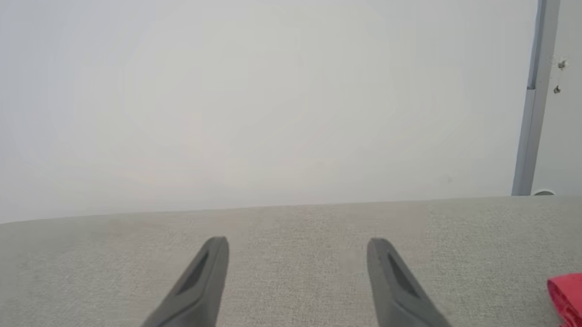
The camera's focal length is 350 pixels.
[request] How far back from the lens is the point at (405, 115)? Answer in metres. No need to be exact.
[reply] 0.57 m
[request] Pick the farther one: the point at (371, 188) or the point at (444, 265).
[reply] the point at (371, 188)
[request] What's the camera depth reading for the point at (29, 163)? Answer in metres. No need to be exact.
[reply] 0.62 m
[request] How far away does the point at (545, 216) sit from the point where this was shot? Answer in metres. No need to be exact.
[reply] 0.37 m
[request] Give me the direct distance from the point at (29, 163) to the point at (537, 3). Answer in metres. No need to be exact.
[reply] 0.85 m
